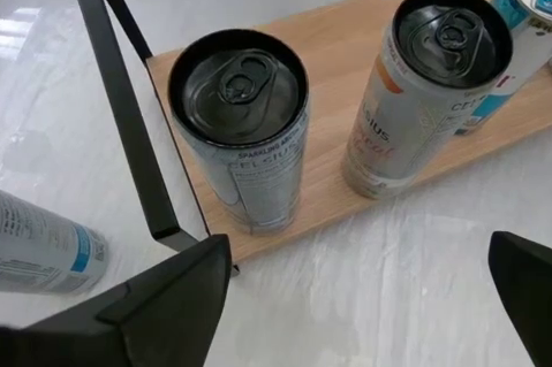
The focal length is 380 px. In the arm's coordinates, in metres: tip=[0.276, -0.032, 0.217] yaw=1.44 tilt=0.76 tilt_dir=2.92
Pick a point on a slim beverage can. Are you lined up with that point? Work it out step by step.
Slim beverage can: at (443, 60)
Spot straight below the gripper: (315, 319)
Error right in the image ≈ 0.041 m
Error up in the image ≈ 0.091 m
Image right, in the arm's axes = (cos(yaw), sin(yaw)) = (cos(1.44), sin(1.44)) = (0.130, 0.991)
Image up, in the arm's axes = (-sin(yaw), cos(yaw)) = (-0.991, 0.130)
Move = error right * image right + error up * image up = 0.041 * (0.130, 0.991) + 0.091 * (-0.991, 0.130) = (-0.085, 0.052) m
Target = tip + move = (0.276, -0.032) + (-0.085, 0.052) = (0.191, 0.020) m
Length of the move = sqrt((-0.085)^2 + 0.052^2) = 0.100 m
Lined up (within 0.02 m)? 0.100 >= 0.02, so no
